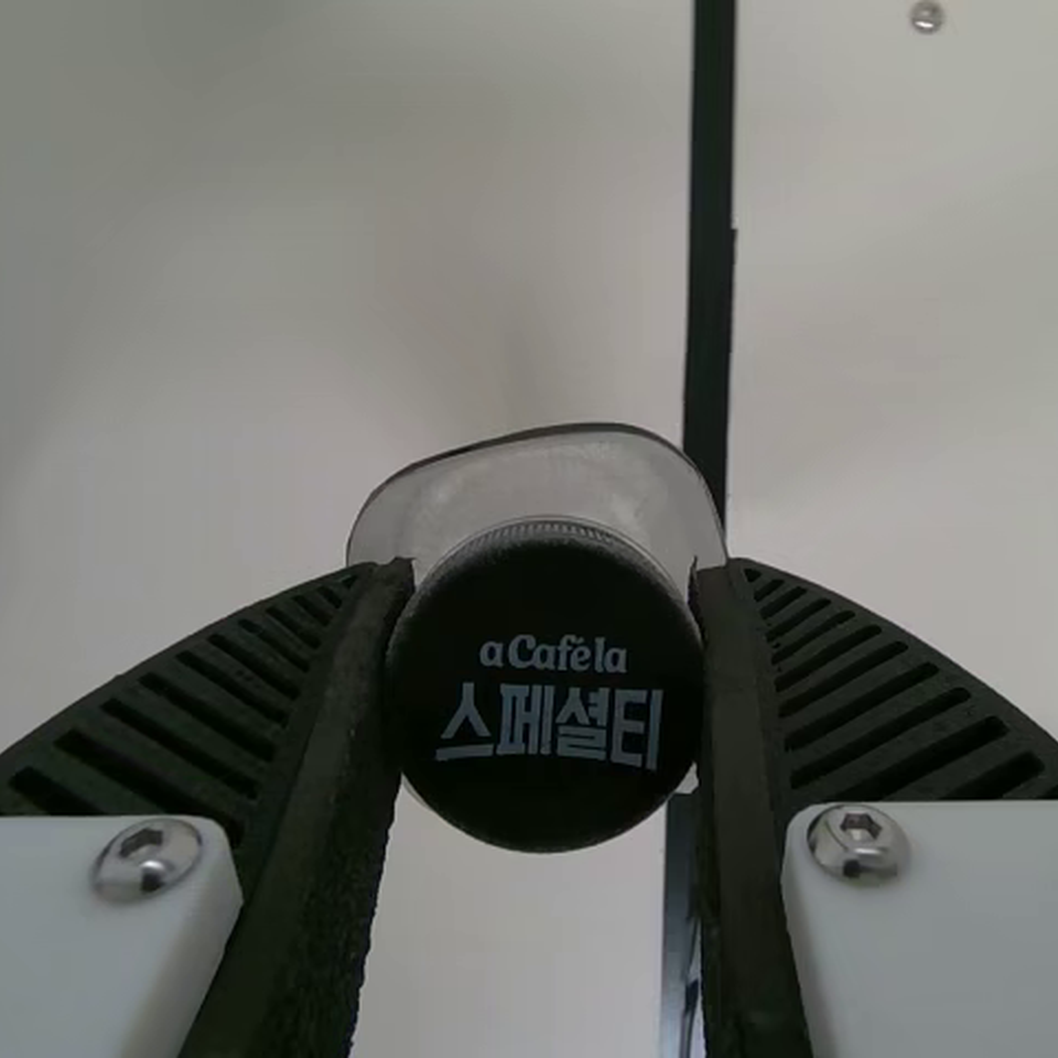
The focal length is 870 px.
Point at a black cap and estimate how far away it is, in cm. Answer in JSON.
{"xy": [543, 666], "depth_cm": 9.7}
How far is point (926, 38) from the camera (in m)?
0.36
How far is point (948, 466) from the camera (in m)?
0.35
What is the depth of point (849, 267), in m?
0.35
